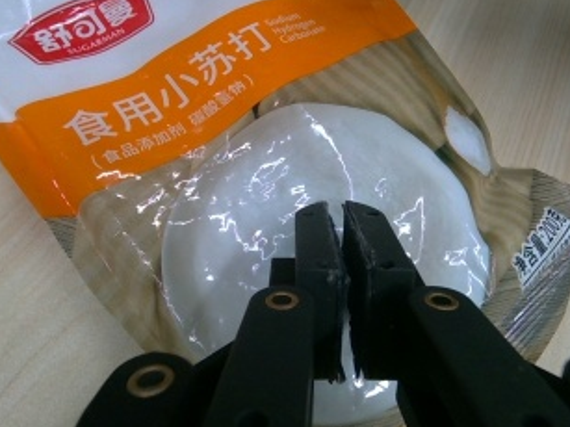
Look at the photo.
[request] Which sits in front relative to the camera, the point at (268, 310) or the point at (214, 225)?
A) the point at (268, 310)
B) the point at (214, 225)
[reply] A
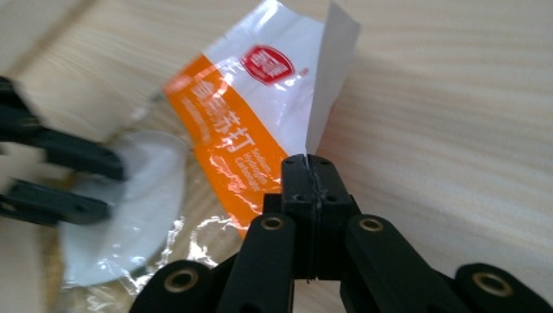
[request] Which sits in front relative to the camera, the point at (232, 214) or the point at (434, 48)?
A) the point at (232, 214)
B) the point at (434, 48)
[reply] A
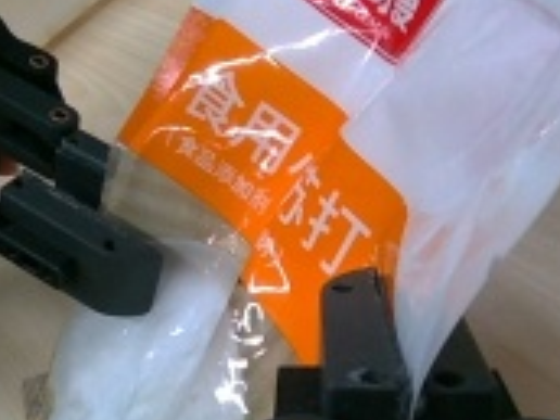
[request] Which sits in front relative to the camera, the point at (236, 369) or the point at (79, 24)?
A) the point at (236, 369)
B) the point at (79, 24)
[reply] A
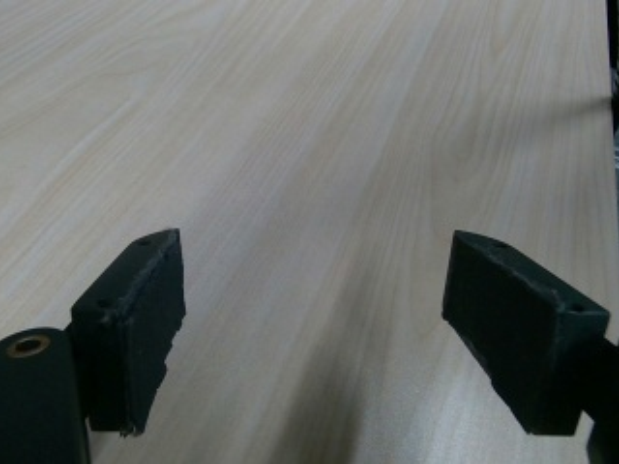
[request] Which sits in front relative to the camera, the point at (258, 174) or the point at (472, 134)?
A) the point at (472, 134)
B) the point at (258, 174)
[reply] B
